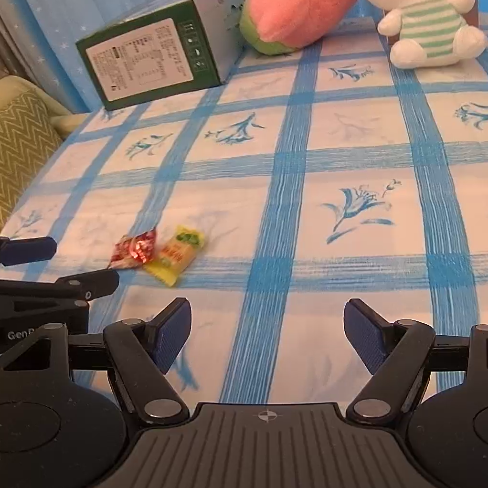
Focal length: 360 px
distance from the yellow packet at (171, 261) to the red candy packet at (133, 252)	0.034 m
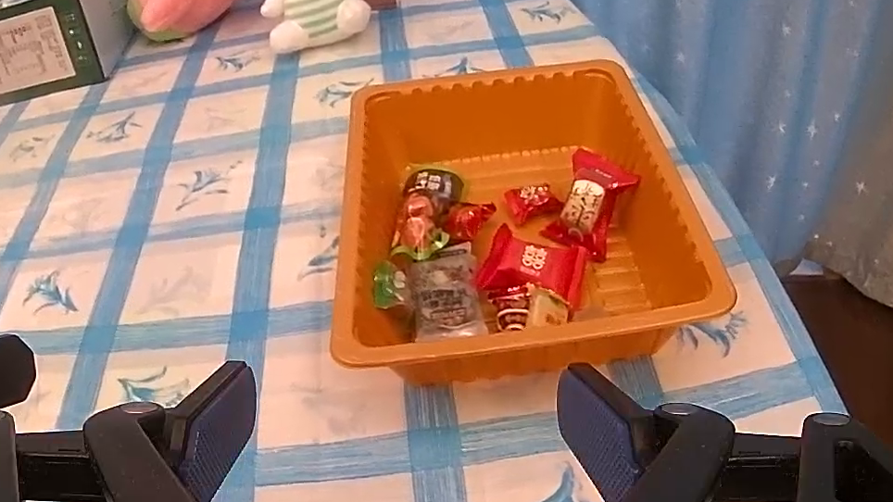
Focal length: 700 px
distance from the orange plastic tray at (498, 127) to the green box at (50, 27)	0.549 m
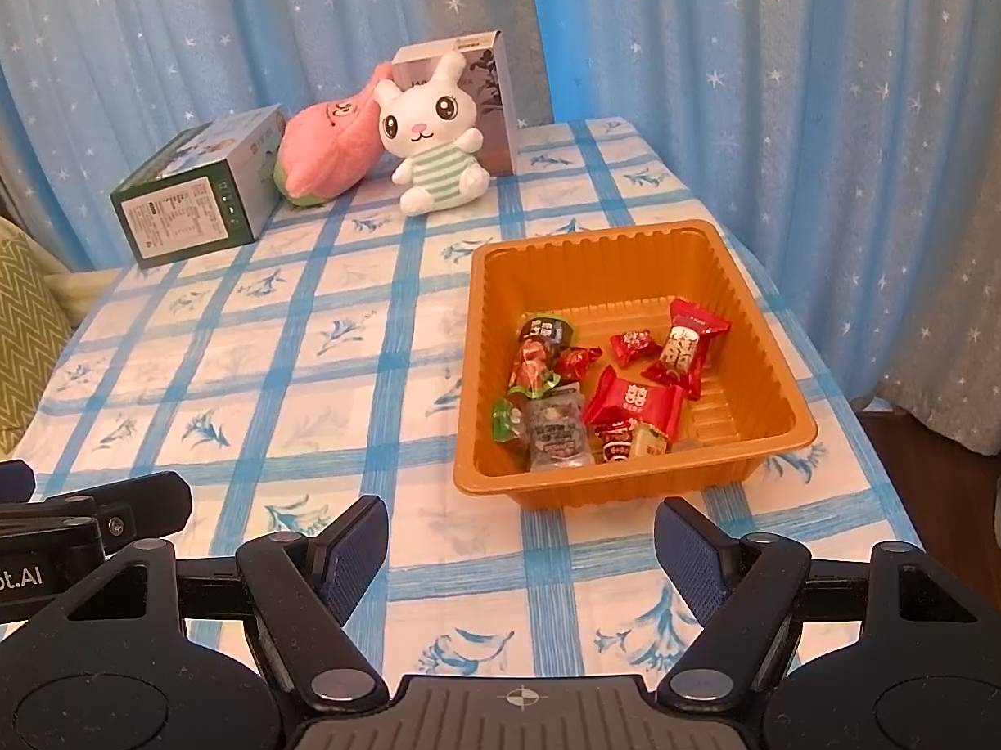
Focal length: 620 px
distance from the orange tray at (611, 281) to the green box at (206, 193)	0.554 m
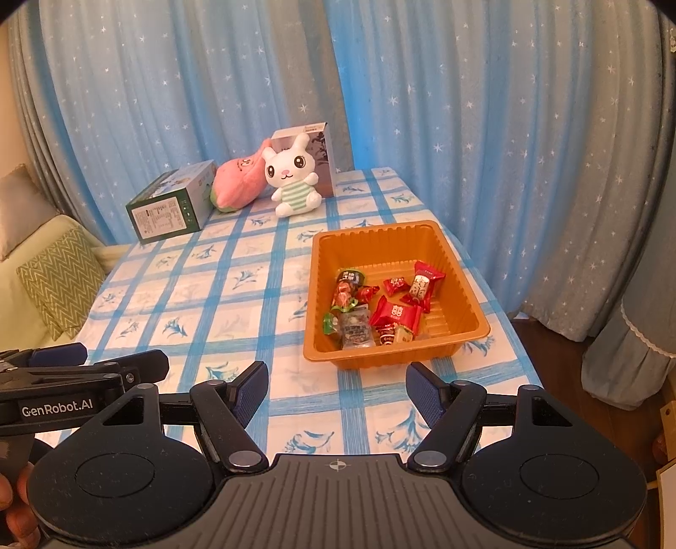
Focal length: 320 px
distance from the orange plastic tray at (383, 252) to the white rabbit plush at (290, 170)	0.315 m
